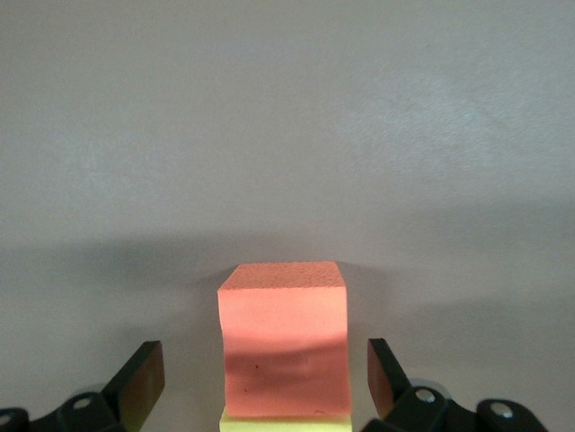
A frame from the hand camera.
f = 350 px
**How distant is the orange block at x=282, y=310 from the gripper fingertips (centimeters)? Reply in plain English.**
The distance from the fingertips to the orange block at x=282, y=310 is 1.9 cm.

